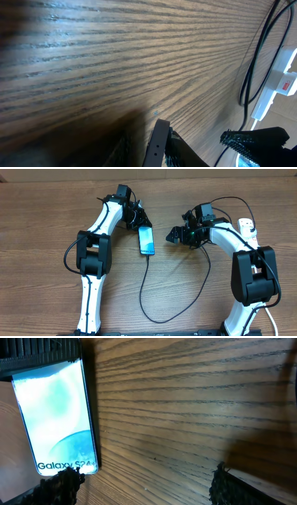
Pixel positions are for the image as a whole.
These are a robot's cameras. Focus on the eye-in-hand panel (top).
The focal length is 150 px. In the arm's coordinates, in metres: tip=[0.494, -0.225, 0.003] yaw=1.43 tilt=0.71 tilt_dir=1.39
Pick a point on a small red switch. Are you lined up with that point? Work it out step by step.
Small red switch: at (285, 85)
Going straight down, the gripper lands at: (147, 137)
Gap right in the picture ≈ 0.402 m
Gap up in the picture ≈ -0.088 m (measured in the arm's xy plane; from this camera angle, the point appears above the landing spot)
Picture right, in the arm's axes = (cos(yaw), sin(yaw)) = (cos(1.43), sin(1.43)) = (0.140, 0.990)
Picture up, in the arm's axes = (-sin(yaw), cos(yaw)) = (-0.990, 0.140)
Move = gap right · picture right + gap up · picture up = 0.402 · (0.140, 0.990) + (-0.088) · (-0.990, 0.140) = (0.143, 0.386) m
Goal = tip + move = (0.494, -0.225) + (0.143, 0.386) = (0.637, 0.161) m
Length of the move = √(0.143² + 0.386²) = 0.412 m
Lined up (within 0.02 m)? 0.412 ≥ 0.02, so no
